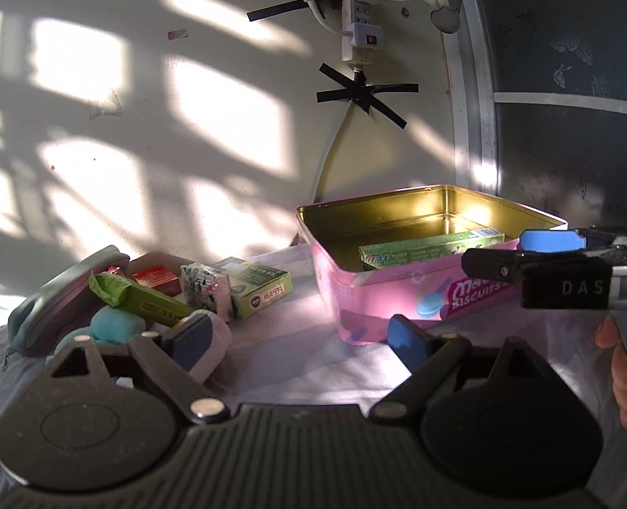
Query: Need depth of the pink biscuit tin located at <394, 295> from the camera. I need it in cm. Number only.
Result: 25.5
Query: Is it more than 30 centimetres from the camera to the red box located at <156, 279>? Return a boolean.
Result: true
Query: How do the patterned packet located at <206, 290> and the taped power strip located at <358, 24> compare, which is closer to the camera?
Result: patterned packet
Query: What's the spatial distance between the spot at <329, 487> and the red box located at <156, 279>? I need it in cm. Number only.
Result: 43.7
Query: Please tell me whether the spot at <348, 30> or the pale cloth located at <298, 370> is farther from the camera.
Result: spot at <348, 30>
Query: which one closer to camera, the green packet located at <140, 299> or the green carton located at <261, 288>?
Result: green packet
Query: How far is the grey zip pouch located at <56, 299> from where the picture was taken? I need it in cm. Number only.
Result: 26.8
